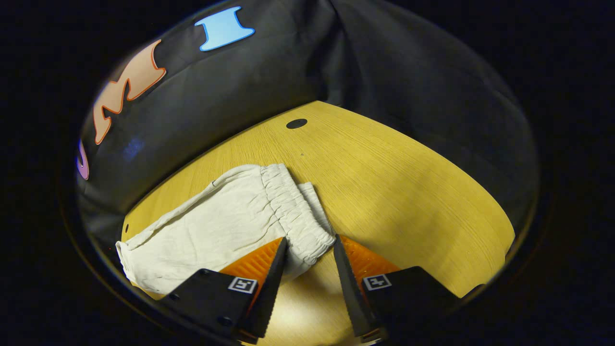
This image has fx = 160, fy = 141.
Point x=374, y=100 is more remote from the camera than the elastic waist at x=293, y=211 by 340 millimeters.
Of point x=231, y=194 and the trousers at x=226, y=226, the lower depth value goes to the trousers at x=226, y=226.
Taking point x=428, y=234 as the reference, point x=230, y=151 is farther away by 239 millimeters.
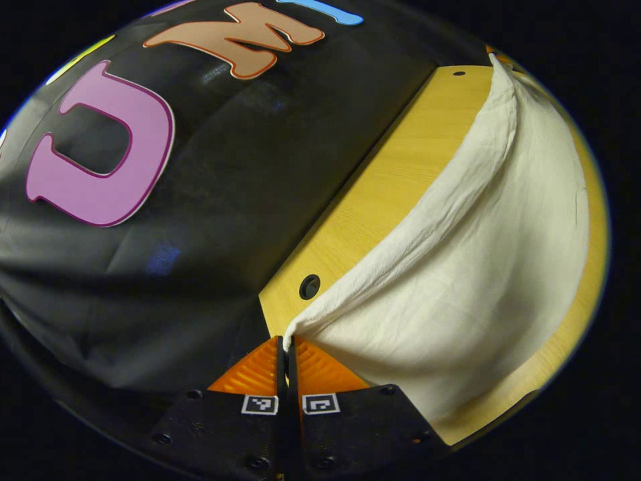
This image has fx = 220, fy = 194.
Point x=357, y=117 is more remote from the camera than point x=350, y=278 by 248 millimeters.
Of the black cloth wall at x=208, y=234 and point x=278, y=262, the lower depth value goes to the black cloth wall at x=208, y=234.
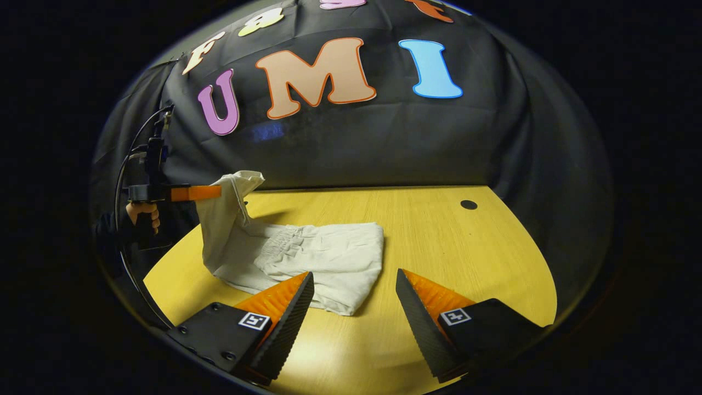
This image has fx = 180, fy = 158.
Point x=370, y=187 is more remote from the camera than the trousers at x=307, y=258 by 338 millimeters.
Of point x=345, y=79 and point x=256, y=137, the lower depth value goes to point x=345, y=79.
